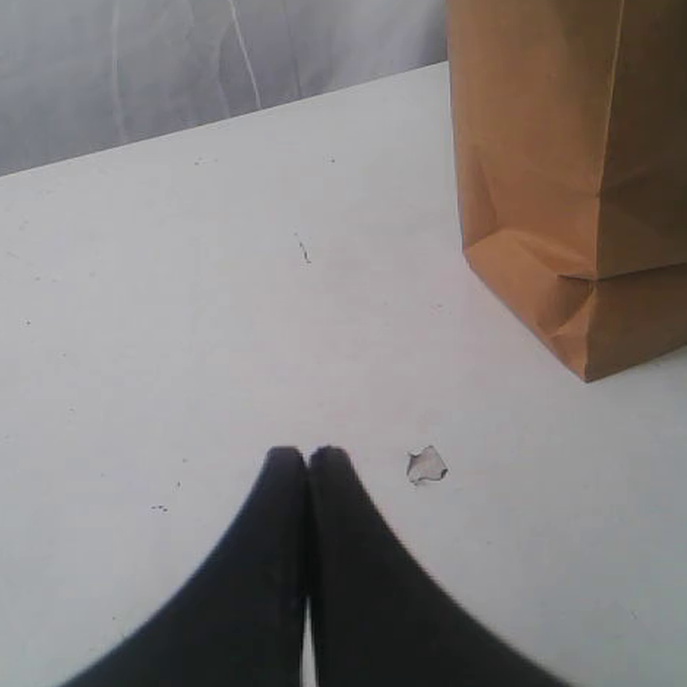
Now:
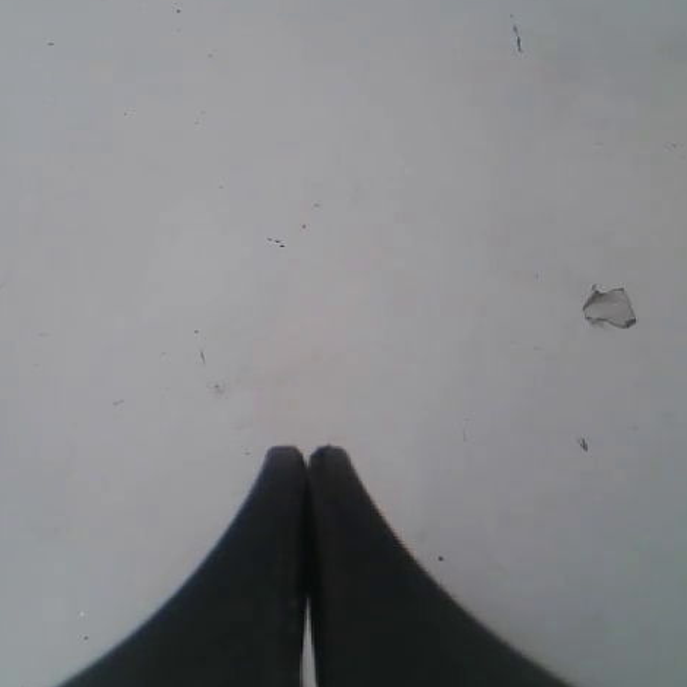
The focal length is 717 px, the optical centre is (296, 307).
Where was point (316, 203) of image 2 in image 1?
[182, 457]
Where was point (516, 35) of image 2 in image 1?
[302, 250]
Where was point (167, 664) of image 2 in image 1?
on the gripper
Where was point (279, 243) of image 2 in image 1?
[161, 506]
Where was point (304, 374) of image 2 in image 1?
hidden
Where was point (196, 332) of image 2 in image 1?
[112, 617]
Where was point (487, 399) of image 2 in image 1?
hidden
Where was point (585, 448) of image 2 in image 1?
hidden
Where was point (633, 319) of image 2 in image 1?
[445, 469]
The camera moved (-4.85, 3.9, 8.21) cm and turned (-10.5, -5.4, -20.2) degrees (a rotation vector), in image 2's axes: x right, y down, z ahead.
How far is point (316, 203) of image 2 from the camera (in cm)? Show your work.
In image 1: (182, 457)
Lens distortion: small
Without the rotation = (182, 457) rotated by (10.5, 5.4, 20.2) degrees = (230, 290)
Parallax in y = 290 - 203 = 87 px
Pixels from centre = 290 - 307 = -17 px
Depth = (focal length · move down - pixels from centre · move ahead) / parallax = (717 · 3.9 - (-17) · 8.21) / 87 = (2796.3 - (-139.57)) / 87 = 2935.87 / 87 = 33.7 cm
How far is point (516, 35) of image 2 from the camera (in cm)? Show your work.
In image 1: (302, 250)
Lens distortion: small
Without the rotation = (302, 250) rotated by (10.5, 5.4, 20.2) degrees = (414, 134)
Parallax in x = 414 - 516 = -102 px
Pixels from centre = 414 - 296 = 118 px
Depth = (focal length · move right - pixels from centre · move ahead) / parallax = (717 · (-4.85) - 118 · 8.21) / (-102) = (-3477.45 - 968.78) / (-102) = -4446.23 / (-102) = 43.6 cm
